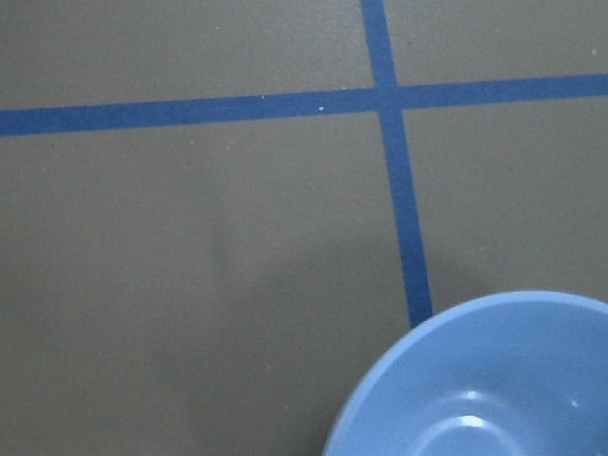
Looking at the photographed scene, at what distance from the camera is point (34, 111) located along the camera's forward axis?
8.06 inches

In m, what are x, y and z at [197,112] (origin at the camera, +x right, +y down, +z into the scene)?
(-0.041, -0.045, 0.217)

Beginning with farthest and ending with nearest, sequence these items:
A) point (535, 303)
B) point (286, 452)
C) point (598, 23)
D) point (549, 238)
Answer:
point (598, 23) > point (549, 238) > point (286, 452) > point (535, 303)

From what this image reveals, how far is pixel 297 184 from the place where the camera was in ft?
0.724

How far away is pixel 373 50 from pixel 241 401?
0.490 feet

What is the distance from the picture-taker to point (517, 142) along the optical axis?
0.242 metres

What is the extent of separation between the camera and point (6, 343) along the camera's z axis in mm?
191

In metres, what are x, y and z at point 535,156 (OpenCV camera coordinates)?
(0.097, -0.030, 0.243)

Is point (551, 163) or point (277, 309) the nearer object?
point (277, 309)

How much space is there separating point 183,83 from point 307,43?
53 mm

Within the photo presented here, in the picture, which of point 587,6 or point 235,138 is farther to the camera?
point 587,6

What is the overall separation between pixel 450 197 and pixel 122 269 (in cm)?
13.2

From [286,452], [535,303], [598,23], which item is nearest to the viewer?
[535,303]

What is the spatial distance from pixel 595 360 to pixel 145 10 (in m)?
0.205

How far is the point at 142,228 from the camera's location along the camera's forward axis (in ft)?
0.677

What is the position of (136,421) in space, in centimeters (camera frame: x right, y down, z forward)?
(-5.9, 6.8, 19.5)

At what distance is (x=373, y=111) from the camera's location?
0.760 feet

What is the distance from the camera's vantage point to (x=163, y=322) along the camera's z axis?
0.203 metres

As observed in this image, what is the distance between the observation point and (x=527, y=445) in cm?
20.5

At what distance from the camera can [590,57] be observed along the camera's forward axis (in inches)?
10.05

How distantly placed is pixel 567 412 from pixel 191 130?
16.9 cm

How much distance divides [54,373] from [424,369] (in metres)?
0.127

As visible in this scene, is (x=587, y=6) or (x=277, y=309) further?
(x=587, y=6)
